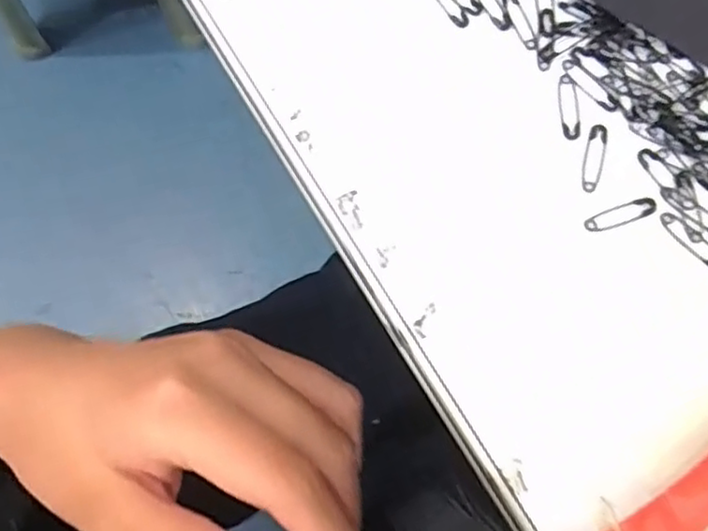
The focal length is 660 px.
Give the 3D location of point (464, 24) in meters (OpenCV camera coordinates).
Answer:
(0.031, -0.067, 0.181)

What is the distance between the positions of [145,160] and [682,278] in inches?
44.95

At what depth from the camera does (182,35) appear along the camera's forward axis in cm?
94.9

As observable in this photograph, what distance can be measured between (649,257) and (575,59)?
0.06 metres

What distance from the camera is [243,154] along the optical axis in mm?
1164

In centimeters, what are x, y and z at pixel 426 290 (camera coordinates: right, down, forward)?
(1.8, 0.6, 16.2)

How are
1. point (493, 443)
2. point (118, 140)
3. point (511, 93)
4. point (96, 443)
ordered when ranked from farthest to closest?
point (118, 140)
point (96, 443)
point (511, 93)
point (493, 443)

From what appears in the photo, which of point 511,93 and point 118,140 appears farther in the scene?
point 118,140

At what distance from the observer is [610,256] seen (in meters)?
0.17

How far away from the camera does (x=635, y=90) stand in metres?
0.17

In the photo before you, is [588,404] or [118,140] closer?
[588,404]

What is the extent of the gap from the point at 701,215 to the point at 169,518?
16.1 cm

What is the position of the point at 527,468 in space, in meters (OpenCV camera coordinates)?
(0.039, 0.045, 0.153)

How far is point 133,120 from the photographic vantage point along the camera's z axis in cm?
111.3

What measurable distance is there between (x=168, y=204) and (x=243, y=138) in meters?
0.24

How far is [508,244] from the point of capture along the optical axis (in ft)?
0.54

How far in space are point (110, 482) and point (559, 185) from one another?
0.495 feet

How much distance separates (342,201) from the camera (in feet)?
0.55

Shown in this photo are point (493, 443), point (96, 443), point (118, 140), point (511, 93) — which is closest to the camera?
point (493, 443)

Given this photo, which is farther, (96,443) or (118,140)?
(118,140)

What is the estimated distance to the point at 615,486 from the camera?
0.15 metres

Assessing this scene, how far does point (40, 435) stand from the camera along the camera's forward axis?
21.0cm

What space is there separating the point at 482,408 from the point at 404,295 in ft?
0.10
